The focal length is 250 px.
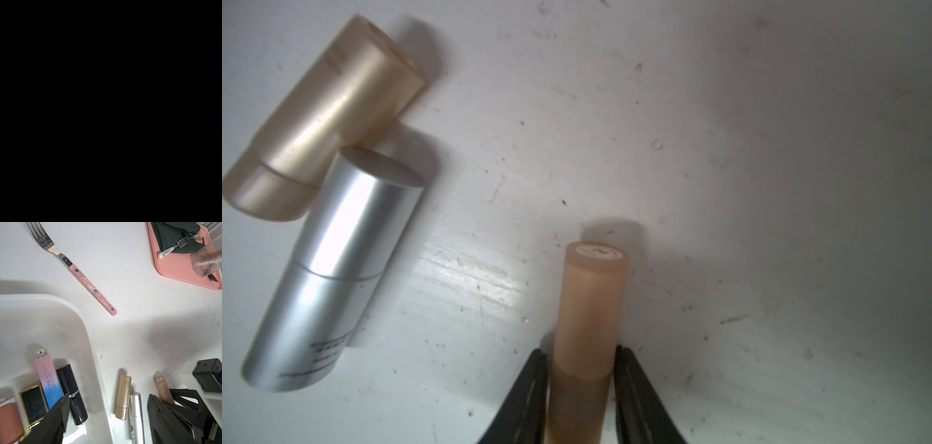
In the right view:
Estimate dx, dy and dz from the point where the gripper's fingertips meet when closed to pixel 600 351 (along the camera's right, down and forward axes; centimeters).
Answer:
(0.6, -1.3, -2.0)

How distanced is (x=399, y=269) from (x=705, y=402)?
12.6cm

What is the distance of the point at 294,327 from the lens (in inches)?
3.00

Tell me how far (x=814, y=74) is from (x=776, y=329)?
0.084 meters

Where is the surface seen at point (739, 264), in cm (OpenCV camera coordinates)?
(5.9, 1.5, 9.1)

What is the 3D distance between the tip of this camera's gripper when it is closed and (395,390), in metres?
0.074

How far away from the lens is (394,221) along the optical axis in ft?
0.250

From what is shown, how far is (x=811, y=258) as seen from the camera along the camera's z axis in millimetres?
90

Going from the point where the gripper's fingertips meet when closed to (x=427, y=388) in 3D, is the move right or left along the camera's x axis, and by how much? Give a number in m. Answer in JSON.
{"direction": "left", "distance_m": 0.060}

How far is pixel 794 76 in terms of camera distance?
3.24 inches

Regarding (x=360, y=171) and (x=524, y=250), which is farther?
(x=524, y=250)

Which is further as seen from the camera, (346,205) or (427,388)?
(427,388)

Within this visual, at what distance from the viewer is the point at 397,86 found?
0.236ft

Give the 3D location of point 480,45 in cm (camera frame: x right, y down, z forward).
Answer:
(-3.2, -5.3, 8.1)

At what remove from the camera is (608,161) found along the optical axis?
3.39 inches

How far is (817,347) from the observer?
0.309ft

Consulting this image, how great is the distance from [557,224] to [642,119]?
0.145 feet

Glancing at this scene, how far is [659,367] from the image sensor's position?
9.7 centimetres

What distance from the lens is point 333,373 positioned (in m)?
0.097

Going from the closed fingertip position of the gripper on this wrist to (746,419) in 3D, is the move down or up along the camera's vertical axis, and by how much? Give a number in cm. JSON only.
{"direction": "down", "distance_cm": 2.4}

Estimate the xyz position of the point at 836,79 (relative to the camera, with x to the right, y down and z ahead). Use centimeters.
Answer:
(8.5, -4.3, 8.2)

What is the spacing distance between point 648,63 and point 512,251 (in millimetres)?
75

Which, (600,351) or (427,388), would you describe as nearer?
(600,351)

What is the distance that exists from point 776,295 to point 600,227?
0.227 feet

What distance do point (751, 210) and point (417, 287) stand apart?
0.404ft
